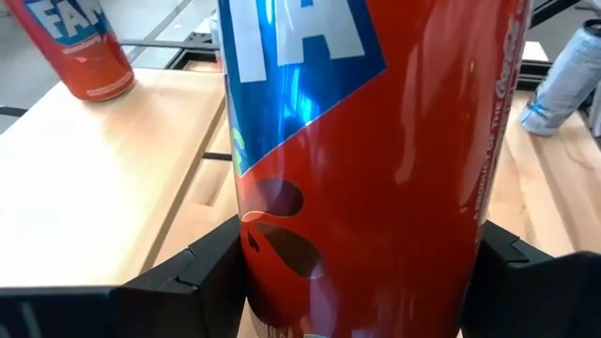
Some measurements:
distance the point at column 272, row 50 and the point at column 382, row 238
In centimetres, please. I get 4.2 cm.
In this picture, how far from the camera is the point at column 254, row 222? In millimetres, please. About 71 mm.
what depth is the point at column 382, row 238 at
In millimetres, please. Around 60 mm.
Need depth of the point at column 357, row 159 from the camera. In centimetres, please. 5.6 cm or so.
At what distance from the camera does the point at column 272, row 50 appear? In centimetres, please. That's 5.6 cm.
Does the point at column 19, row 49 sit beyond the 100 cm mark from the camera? yep
